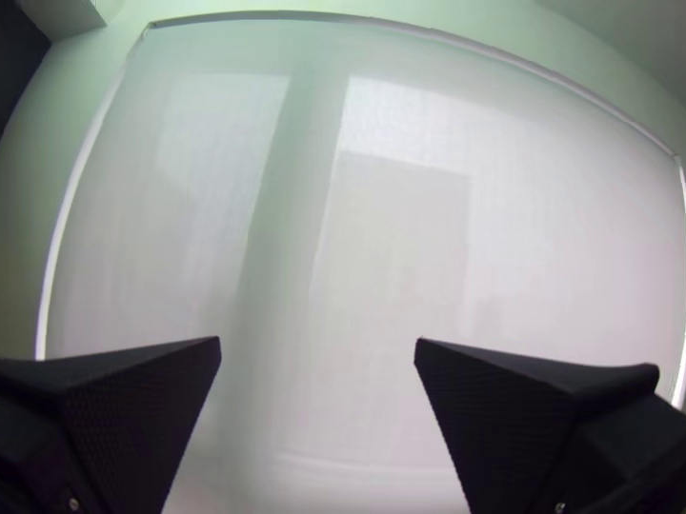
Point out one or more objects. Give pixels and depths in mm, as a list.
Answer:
- pale blind (397, 286): 582 mm

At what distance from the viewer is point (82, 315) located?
1.741 ft

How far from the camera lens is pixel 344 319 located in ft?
1.859

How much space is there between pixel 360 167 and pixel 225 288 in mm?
341

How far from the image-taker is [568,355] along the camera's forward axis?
1.892 feet

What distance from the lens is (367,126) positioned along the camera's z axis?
633mm

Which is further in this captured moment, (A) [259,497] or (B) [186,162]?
(B) [186,162]

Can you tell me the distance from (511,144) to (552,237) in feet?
0.741

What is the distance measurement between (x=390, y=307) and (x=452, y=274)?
134 mm

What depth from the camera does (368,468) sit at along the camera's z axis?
0.520 meters

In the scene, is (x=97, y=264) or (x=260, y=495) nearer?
(x=260, y=495)

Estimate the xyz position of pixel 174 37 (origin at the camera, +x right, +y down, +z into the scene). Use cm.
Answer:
(-44.7, -61.3, 66.8)

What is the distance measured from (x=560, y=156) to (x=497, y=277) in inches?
14.75

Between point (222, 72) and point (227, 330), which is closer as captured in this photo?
point (227, 330)

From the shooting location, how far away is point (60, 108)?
615 millimetres

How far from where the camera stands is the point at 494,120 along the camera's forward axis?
656mm

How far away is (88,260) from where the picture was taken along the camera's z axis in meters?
0.553

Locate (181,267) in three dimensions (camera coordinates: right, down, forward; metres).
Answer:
(-0.302, 0.020, 0.564)
